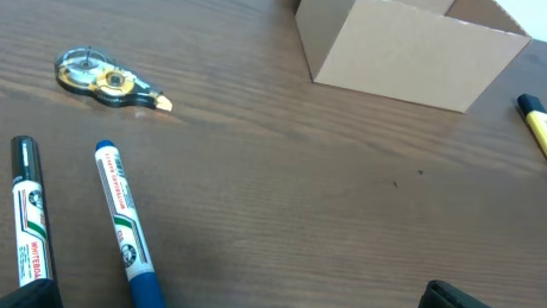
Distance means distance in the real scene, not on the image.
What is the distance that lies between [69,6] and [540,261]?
480 mm

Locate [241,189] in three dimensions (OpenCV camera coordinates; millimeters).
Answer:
(-24, 26, 281)

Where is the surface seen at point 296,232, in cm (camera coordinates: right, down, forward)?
(1.6, 5.5, 27.2)

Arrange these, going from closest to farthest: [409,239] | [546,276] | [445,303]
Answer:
[445,303]
[409,239]
[546,276]

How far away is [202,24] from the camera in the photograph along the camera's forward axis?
415 mm

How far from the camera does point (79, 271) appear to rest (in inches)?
7.99

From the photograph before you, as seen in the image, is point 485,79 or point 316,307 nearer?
point 316,307

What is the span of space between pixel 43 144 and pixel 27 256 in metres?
0.093

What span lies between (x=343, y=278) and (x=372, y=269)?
0.087ft

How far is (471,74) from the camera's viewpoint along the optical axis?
422 millimetres

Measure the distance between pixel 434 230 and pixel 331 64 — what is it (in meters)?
0.182

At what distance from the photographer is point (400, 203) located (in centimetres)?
32.7

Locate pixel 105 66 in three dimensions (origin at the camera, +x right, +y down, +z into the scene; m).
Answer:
(-0.135, -0.070, 0.299)

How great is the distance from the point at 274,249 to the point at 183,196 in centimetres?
7.1

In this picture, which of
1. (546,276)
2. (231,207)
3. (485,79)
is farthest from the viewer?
(485,79)

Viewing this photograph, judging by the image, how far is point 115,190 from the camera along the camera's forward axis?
22.6 cm

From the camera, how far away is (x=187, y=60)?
36.4 centimetres

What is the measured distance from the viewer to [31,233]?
0.193m

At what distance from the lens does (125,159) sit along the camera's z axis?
0.863 ft

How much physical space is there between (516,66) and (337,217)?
1.588 feet

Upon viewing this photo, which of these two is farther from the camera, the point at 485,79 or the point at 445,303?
the point at 485,79

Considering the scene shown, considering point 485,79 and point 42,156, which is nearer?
point 42,156

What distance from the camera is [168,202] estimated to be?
0.252 m
